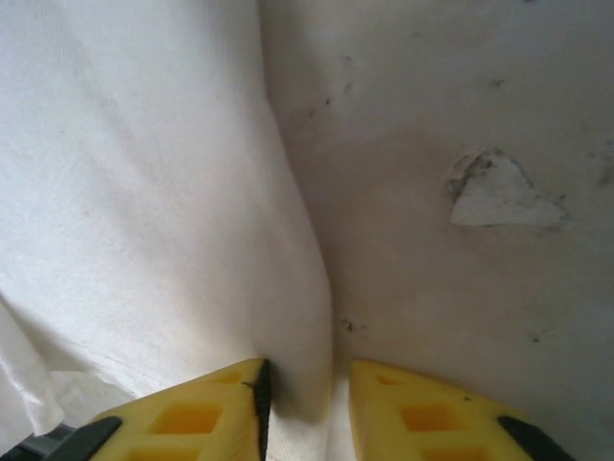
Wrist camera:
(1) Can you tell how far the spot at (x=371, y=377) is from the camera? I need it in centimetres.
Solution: Depth: 7.8 centimetres.
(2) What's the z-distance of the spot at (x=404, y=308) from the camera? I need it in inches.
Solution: Close to 2.9 inches.
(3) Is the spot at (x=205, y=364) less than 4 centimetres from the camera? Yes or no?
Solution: no
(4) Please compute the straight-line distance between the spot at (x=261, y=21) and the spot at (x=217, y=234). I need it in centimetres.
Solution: Best guess: 4.3 centimetres.
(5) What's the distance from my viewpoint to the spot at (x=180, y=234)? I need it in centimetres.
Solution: The camera is 8.9 centimetres from the spot at (x=180, y=234).
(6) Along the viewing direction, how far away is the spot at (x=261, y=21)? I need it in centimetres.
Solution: It's about 6.2 centimetres away.
